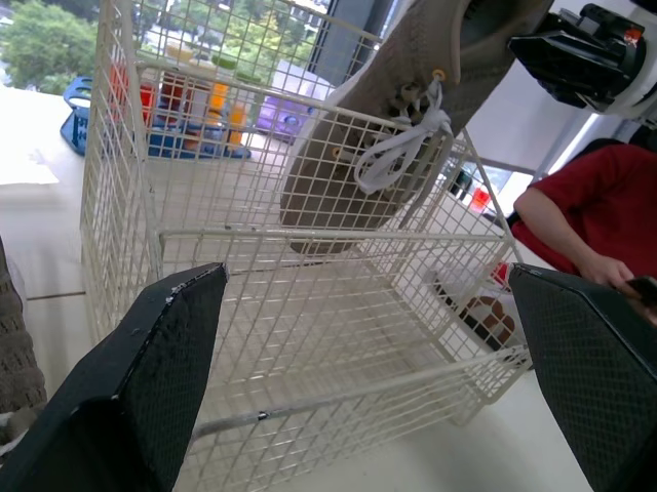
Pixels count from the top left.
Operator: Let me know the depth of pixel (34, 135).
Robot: 420mm
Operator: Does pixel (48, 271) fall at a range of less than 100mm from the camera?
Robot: no
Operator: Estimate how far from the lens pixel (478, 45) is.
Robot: 234mm
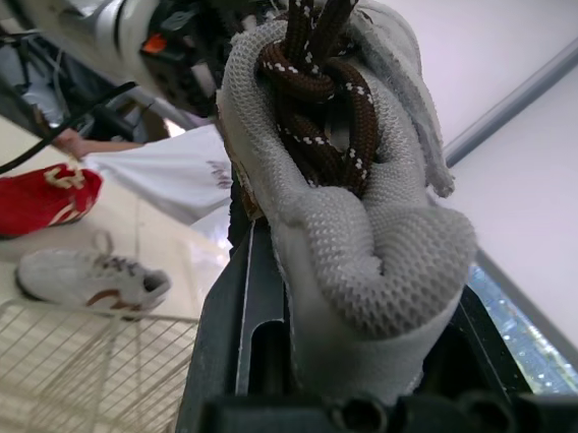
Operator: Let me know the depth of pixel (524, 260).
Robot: 872mm
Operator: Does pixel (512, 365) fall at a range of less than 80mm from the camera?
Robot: yes
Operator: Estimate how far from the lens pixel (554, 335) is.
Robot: 800mm
